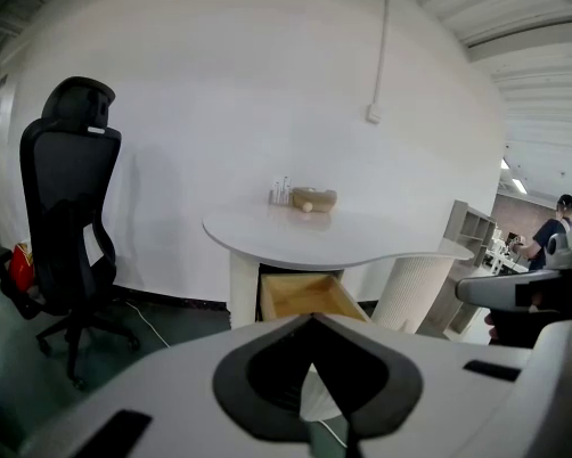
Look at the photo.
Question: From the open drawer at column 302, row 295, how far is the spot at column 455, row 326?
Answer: 185.6cm

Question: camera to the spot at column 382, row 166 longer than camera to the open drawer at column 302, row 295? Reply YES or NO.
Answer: YES

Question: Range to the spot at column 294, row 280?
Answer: 47.5cm

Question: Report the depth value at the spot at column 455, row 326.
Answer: 107.0cm

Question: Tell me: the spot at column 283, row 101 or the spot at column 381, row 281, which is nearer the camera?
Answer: the spot at column 283, row 101

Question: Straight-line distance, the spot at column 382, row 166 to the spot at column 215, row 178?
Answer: 89.1cm

